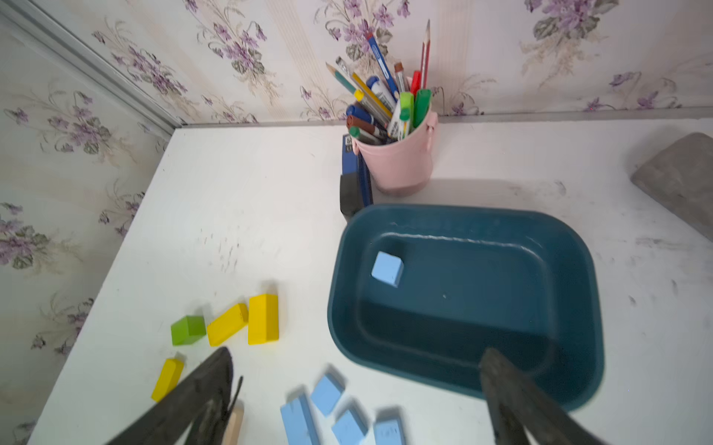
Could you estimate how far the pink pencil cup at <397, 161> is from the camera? Approximately 11.6 inches.
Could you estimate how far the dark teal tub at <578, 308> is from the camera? Approximately 9.0 inches.
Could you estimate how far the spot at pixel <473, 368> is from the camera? Approximately 10.7 inches.
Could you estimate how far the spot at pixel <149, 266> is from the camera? Approximately 18.3 inches.
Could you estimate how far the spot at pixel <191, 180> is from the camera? Approximately 20.1 inches.
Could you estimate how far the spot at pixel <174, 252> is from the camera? Approximately 18.0 inches.
